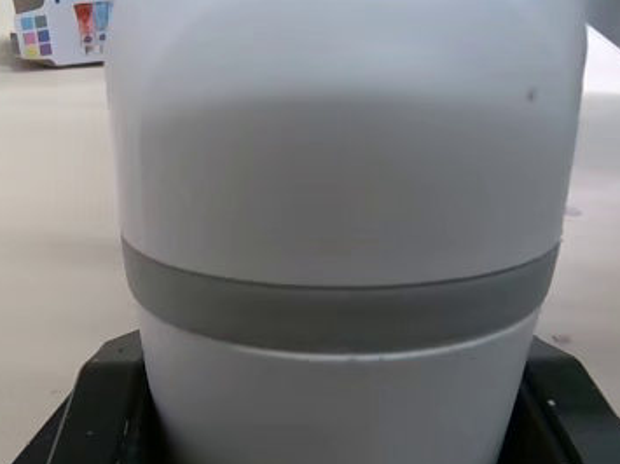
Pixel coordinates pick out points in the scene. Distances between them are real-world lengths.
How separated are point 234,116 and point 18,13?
36.9 centimetres

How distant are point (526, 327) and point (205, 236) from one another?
0.032 m

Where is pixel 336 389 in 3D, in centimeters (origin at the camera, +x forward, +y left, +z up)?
(6.0, -0.2, -1.4)

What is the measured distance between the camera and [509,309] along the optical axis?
64 millimetres

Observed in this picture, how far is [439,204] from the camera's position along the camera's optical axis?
5.8cm

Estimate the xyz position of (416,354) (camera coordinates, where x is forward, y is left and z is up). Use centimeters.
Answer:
(6.0, -0.9, -1.1)

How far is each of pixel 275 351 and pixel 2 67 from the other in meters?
0.388

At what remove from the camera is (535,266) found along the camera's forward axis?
2.55 inches

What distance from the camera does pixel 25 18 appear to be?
0.354 metres

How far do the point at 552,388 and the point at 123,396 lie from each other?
45 mm

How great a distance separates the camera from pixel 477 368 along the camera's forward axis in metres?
0.064

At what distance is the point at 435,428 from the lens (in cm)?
6.4

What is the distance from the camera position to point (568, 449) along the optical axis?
0.064m

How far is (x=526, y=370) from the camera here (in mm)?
74

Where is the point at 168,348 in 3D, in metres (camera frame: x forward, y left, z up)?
(0.065, 0.014, -0.011)

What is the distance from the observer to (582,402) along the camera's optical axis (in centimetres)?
6.9

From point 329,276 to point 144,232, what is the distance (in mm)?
18

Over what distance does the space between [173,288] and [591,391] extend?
44 mm
